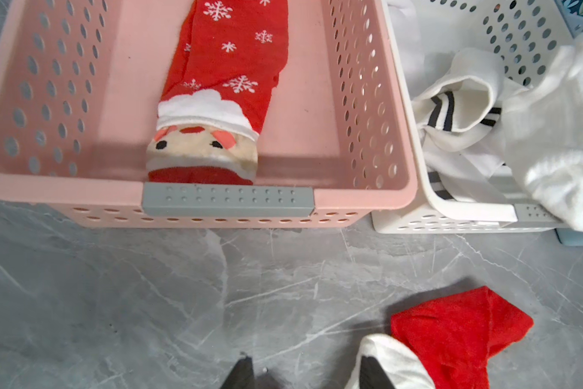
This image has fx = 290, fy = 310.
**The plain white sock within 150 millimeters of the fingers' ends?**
No.

